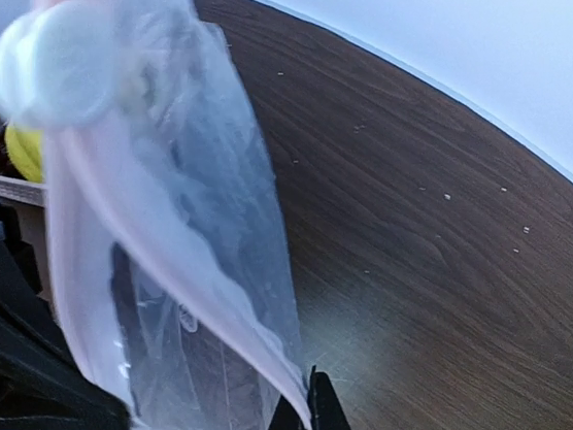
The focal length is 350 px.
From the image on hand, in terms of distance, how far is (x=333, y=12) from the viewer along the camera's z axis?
0.510 m

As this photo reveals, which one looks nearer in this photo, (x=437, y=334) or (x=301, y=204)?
(x=437, y=334)

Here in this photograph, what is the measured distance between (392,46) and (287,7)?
0.685ft

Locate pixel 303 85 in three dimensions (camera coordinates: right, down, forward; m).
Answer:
(0.022, -0.177, 0.456)

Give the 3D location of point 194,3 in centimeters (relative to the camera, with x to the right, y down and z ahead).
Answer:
(-18.2, -39.9, 56.8)

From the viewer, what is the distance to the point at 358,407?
28.3cm

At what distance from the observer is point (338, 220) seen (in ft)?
1.201

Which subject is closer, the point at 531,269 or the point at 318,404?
the point at 318,404

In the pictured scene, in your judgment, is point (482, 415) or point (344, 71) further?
point (344, 71)

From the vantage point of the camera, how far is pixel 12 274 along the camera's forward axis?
9.2 centimetres

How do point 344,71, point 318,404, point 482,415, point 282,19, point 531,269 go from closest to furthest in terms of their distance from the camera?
point 318,404 → point 482,415 → point 531,269 → point 344,71 → point 282,19

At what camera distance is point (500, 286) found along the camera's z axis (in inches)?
12.88

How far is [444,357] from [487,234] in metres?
0.150

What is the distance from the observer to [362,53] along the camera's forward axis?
1.603 ft

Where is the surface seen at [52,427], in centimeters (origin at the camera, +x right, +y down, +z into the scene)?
(-7.8, 7.0, 8.3)

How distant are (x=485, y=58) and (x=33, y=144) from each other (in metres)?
0.574

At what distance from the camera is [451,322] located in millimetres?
314

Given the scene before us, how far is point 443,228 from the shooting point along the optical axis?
1.179 feet

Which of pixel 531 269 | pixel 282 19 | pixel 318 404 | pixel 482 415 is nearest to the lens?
pixel 318 404

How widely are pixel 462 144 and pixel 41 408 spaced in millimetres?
475

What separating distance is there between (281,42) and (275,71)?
72mm

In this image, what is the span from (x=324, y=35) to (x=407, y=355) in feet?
1.552

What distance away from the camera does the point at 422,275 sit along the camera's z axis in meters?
0.337
